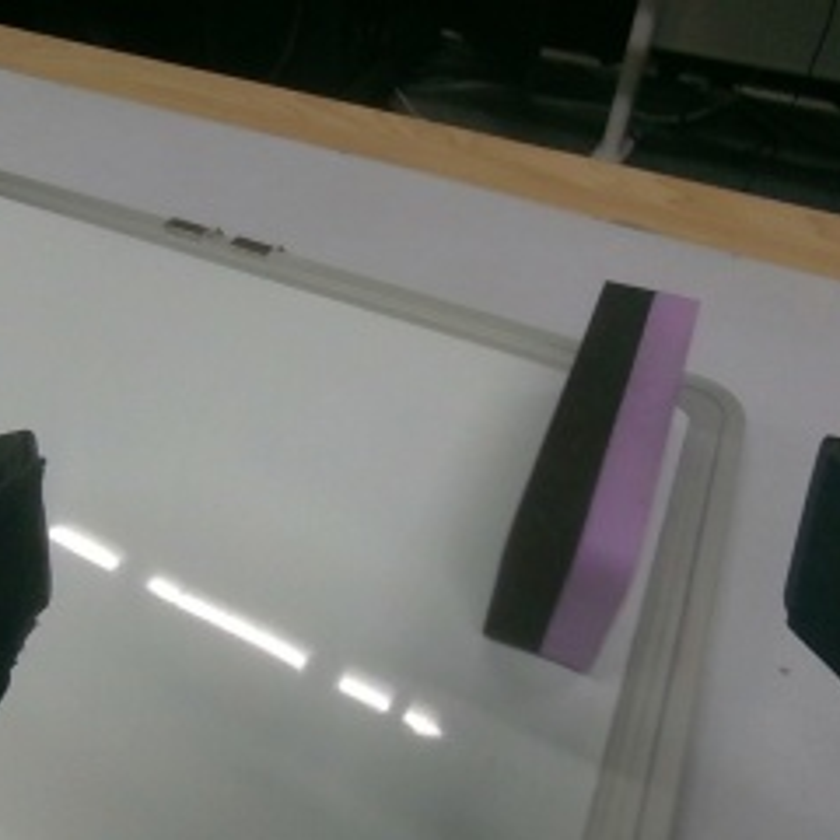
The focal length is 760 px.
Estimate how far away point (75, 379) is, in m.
0.271
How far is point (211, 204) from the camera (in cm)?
36.8
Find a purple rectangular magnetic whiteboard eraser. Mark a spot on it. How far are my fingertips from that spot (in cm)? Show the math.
Where the fingertips would meet: pixel (398, 464), depth ≈ 11.2 cm
Purple rectangular magnetic whiteboard eraser: pixel (572, 547), depth ≈ 16.6 cm
Ahead = object depth - fingertip depth = 16.6 - 11.2 = 5.4 cm
Right of the fingertips ≈ 4.2 cm
Down from the fingertips ≈ 2.2 cm
Straight-line distance = sqrt(ahead^2 + right^2 + down^2) = sqrt(5.4^2 + 4.2^2 + 2.2^2) = 7.2 cm
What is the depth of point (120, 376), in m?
0.272
